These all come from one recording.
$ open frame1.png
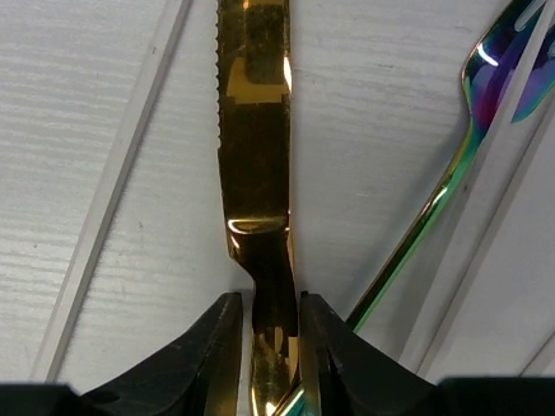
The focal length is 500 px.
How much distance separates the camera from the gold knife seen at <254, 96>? Approx. 5.0 inches.
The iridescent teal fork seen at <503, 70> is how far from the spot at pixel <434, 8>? Approx. 0.9 inches.
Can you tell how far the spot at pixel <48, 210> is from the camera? Approx. 5.4 inches.
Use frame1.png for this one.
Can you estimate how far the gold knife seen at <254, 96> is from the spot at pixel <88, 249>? Approx. 2.5 inches.
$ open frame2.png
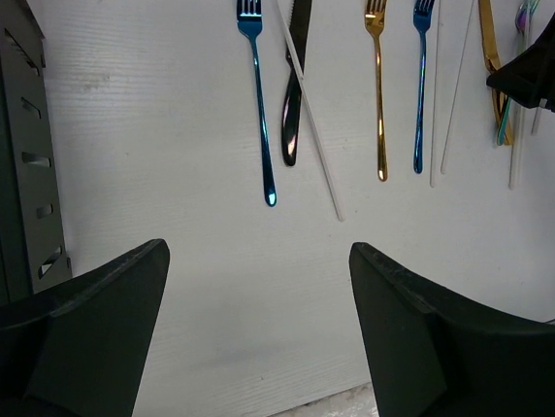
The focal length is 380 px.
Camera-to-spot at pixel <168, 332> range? Approx. 13.2 inches.
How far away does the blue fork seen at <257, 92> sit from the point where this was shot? Approx. 13.7 inches.
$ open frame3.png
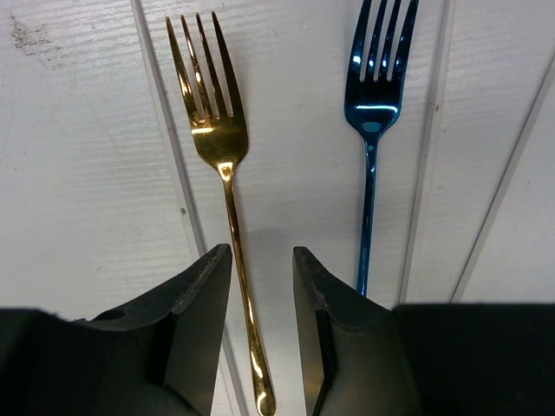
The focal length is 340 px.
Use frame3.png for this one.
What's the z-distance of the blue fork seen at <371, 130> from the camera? Approx. 5.6 inches.
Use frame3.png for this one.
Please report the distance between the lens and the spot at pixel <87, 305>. Approx. 7.0 inches.
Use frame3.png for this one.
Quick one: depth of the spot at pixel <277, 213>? Approx. 6.2 inches.
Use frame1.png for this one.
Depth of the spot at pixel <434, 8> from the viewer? Approx. 5.0 inches.
